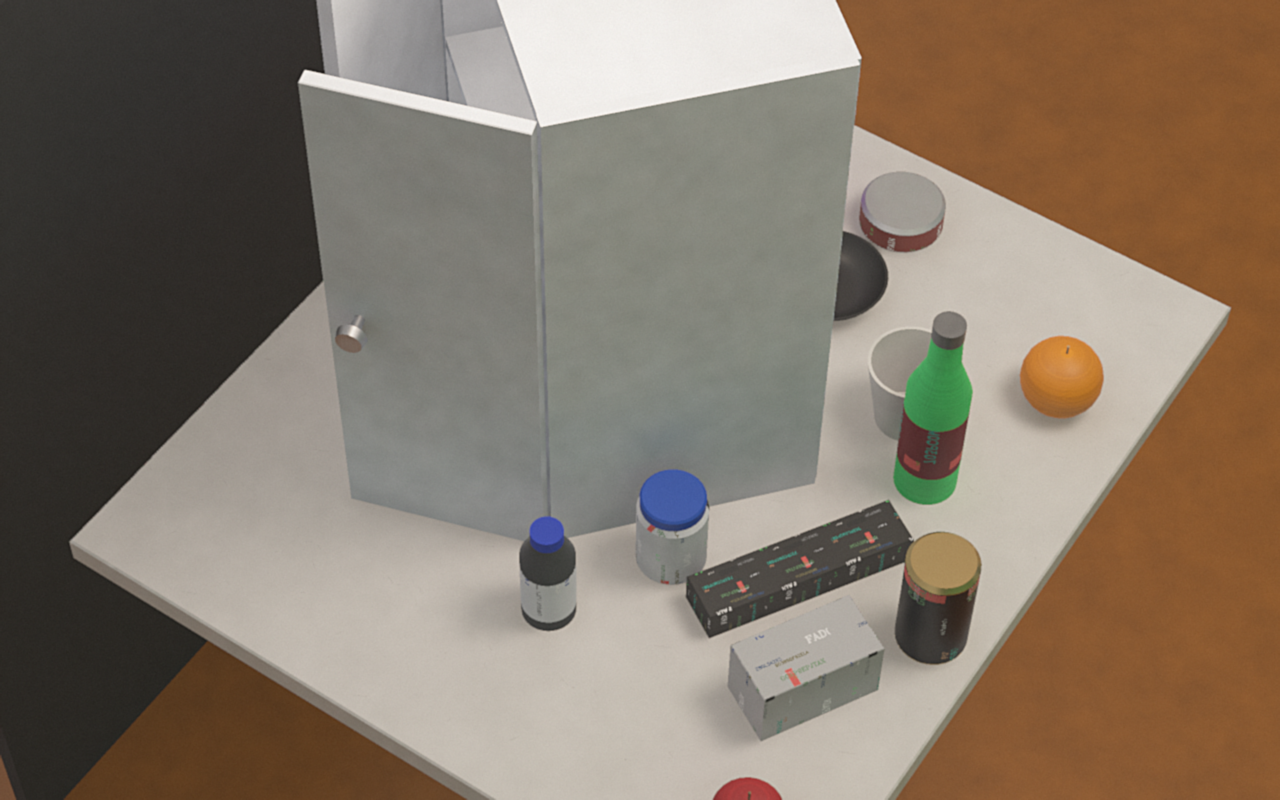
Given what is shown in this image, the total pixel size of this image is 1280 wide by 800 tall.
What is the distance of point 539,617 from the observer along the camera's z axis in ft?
7.970

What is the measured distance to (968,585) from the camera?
2337 mm

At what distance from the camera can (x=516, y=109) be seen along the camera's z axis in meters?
2.445

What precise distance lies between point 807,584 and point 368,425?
41.9 centimetres

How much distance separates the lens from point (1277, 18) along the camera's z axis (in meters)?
3.971

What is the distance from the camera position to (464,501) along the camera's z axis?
2477 millimetres

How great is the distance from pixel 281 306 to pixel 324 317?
1.361ft

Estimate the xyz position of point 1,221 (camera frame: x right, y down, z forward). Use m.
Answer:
(-0.591, -0.165, 2.516)

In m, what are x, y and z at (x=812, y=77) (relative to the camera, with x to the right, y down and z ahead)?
(0.133, -0.249, 2.101)

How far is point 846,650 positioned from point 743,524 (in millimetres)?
211

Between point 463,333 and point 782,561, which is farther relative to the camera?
point 782,561

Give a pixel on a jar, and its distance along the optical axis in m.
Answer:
(672,526), 2.401 m

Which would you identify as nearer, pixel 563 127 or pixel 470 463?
pixel 563 127

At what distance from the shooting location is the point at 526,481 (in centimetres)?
242.3

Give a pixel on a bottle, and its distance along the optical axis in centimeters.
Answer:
[935, 417], 242.7 centimeters

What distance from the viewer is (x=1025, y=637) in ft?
10.887

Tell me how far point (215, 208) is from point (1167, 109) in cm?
158.2

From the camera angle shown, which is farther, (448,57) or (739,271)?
(448,57)

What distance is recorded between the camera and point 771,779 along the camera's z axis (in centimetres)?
235.6
